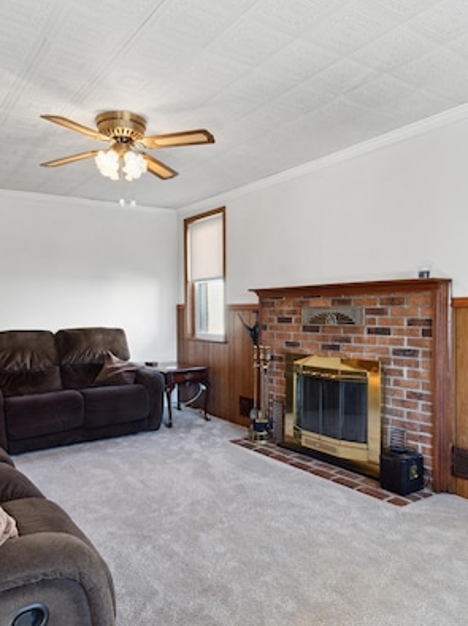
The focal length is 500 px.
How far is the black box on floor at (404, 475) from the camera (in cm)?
326.8
